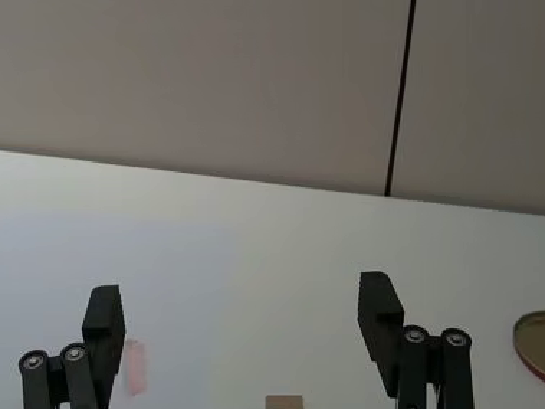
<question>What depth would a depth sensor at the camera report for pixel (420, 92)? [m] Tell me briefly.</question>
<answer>Pixel (420, 92) sits about 0.499 meters away.</answer>
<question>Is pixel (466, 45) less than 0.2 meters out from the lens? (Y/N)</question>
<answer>N</answer>
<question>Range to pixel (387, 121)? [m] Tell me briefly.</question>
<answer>It's roughly 0.514 meters from the lens.</answer>
